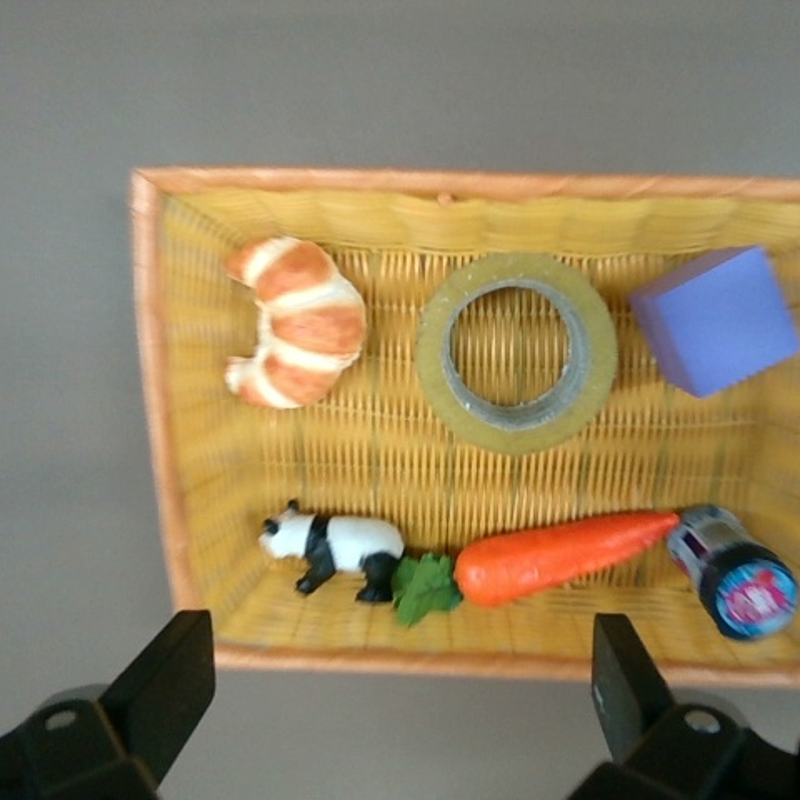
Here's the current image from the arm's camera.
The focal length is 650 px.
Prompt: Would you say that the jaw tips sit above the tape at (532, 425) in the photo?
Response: No

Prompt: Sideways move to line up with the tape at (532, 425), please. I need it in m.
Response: Right by 0.060 metres

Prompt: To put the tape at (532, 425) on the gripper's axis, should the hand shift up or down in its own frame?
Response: Up

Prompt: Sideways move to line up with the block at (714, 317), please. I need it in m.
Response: Right by 0.150 metres

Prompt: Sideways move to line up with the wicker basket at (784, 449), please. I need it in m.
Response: Right by 0.220 metres

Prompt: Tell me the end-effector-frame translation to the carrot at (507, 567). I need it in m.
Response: Right by 0.049 metres, then down by 0.057 metres, then forward by 0.231 metres

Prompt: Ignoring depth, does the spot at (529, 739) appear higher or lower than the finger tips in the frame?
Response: Lower

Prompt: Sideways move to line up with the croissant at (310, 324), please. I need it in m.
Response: Left by 0.063 metres

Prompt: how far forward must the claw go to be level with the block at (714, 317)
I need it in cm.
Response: Roughly 17.8 centimetres

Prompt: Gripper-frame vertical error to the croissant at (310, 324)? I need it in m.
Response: Up by 0.091 metres

